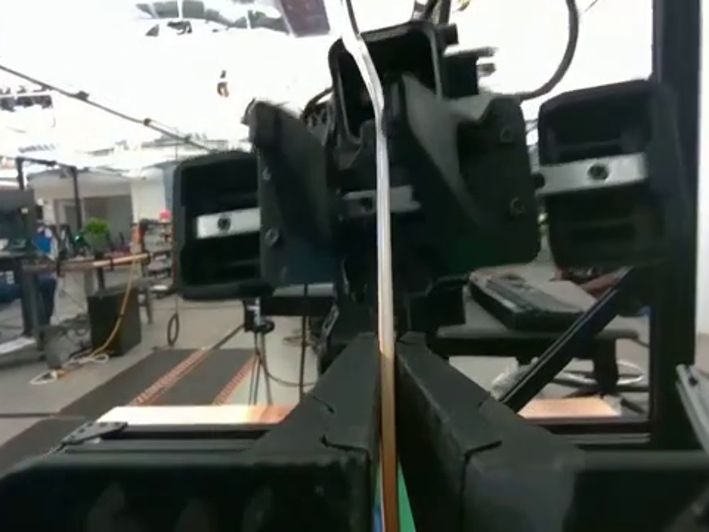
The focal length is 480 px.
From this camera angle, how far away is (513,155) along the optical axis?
154mm

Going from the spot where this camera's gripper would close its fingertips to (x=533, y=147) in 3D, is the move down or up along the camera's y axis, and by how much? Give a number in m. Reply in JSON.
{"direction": "up", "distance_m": 0.063}

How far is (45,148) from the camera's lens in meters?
4.744

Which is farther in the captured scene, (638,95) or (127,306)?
(127,306)

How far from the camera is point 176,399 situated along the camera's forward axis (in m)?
2.996

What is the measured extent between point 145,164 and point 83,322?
1.852 metres

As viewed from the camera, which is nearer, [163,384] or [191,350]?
[163,384]

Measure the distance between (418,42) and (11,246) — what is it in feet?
14.976

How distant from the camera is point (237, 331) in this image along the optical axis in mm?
4386

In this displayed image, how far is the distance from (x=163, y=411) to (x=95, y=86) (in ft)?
14.633

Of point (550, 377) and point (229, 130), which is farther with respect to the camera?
point (229, 130)

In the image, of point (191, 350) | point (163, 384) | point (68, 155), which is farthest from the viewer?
point (68, 155)

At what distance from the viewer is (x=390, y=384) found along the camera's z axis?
0.298ft

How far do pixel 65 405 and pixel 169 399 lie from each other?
25.68 inches

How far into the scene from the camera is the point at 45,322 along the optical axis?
400.0cm

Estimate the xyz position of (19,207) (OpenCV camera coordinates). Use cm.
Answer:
(-272.6, -47.6, 378.7)

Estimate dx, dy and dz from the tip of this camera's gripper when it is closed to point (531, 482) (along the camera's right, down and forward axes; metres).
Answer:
(0.009, -0.001, -0.067)

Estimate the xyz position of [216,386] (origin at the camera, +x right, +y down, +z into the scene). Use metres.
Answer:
(-0.937, 0.815, 3.200)

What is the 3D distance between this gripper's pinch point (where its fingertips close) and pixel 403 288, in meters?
0.078

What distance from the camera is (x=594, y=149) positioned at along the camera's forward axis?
17.1 centimetres

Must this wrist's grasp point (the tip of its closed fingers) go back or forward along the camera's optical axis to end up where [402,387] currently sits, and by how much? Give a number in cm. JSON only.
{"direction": "back", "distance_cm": 2.2}

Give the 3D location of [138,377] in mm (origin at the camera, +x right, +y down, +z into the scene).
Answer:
(-1579, 813, 3420)

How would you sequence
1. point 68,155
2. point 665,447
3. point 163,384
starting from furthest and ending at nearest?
point 68,155
point 163,384
point 665,447

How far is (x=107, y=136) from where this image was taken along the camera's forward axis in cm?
490.4

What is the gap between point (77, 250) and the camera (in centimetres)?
447.4

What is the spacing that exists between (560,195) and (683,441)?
0.514 metres

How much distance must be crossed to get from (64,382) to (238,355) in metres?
1.261
